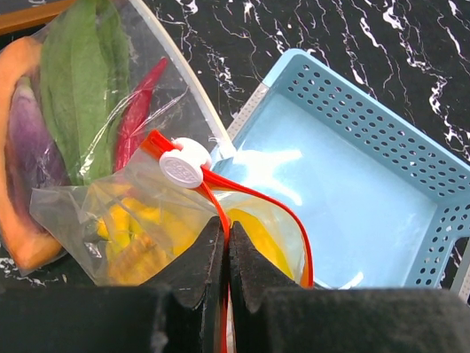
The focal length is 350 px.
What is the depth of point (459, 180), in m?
0.406
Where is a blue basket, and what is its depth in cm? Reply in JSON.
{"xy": [387, 206], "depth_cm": 44.7}
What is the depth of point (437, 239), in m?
0.421
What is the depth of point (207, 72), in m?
0.451
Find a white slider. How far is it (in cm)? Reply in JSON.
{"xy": [180, 164], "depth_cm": 11.7}
